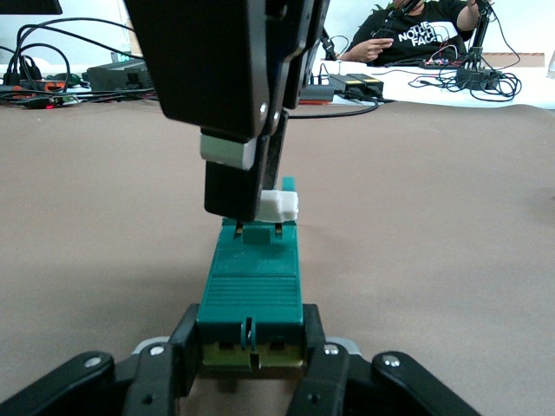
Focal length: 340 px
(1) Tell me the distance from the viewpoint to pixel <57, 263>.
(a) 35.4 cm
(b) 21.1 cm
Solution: (b)
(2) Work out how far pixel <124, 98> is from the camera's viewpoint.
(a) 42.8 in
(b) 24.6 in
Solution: (b)
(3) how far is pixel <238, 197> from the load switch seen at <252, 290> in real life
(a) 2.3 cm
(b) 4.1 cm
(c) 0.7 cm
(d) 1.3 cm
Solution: (b)
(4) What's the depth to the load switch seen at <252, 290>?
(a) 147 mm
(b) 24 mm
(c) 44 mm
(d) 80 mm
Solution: (a)
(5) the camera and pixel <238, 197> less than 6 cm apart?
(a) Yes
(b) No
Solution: (b)
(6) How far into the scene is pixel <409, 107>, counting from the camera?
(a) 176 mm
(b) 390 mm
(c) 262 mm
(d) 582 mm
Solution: (d)
